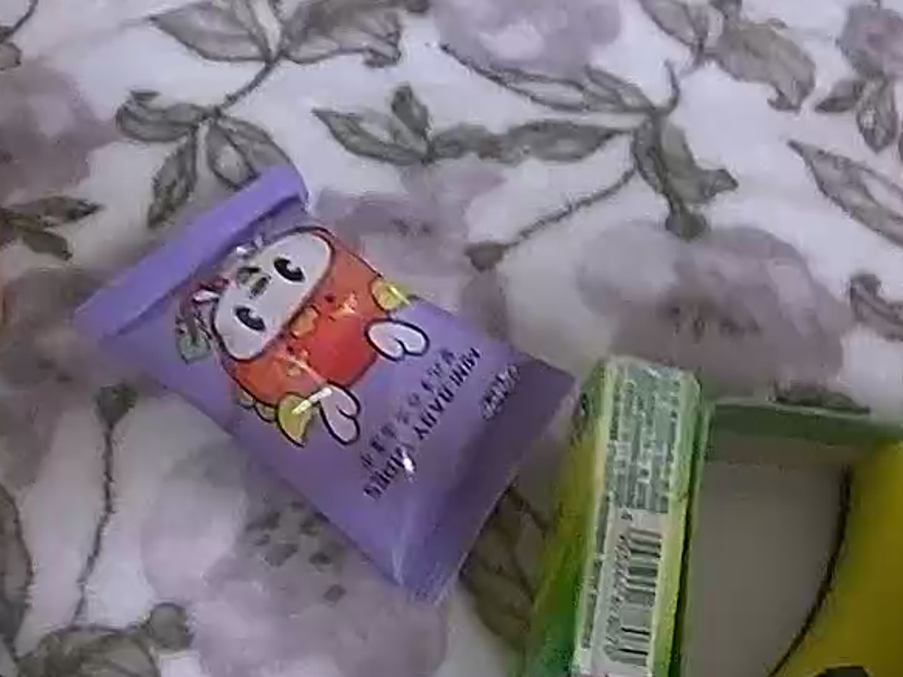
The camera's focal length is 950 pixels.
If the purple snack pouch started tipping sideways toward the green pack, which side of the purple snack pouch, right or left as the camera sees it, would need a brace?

Right.

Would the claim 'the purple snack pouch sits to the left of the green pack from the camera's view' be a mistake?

No.

